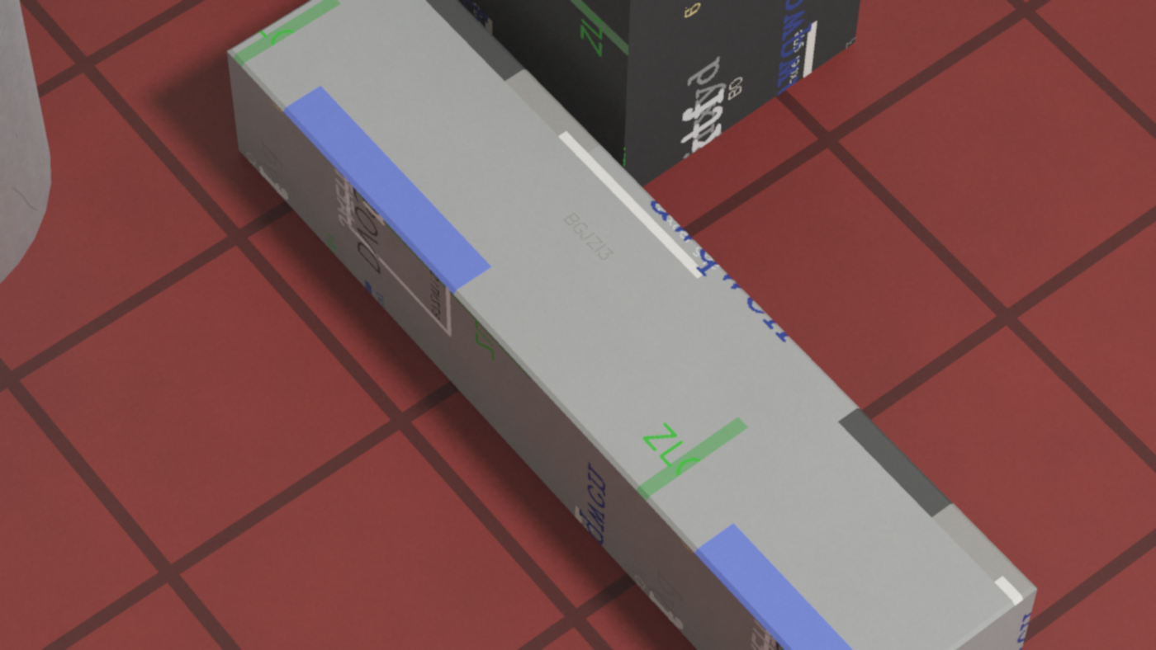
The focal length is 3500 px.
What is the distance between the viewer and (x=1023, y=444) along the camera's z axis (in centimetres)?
69.6

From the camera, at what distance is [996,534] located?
2.247ft

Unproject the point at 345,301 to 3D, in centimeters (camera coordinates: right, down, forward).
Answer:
(-4.7, -0.5, 71.2)

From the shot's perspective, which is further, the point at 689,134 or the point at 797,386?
the point at 689,134

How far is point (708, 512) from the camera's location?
64.6cm

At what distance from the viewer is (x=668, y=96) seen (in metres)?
0.71

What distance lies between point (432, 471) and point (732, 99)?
4.09 inches

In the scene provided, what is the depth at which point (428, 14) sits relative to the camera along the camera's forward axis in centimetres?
70.7

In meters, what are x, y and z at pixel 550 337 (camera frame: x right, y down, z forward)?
(-0.005, 0.002, 0.666)

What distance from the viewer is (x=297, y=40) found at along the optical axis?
703mm

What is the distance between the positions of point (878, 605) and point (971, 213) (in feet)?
0.39

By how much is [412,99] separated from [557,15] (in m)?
0.03

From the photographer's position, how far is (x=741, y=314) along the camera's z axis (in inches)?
26.34

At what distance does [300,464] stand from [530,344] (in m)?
0.06

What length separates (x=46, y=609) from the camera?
0.67m

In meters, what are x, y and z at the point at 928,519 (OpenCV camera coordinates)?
(0.065, 0.036, 0.645)

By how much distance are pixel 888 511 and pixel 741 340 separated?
0.149ft

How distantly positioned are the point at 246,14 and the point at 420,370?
0.322ft

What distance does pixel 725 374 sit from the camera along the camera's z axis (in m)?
0.66

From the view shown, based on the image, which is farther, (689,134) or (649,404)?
(689,134)
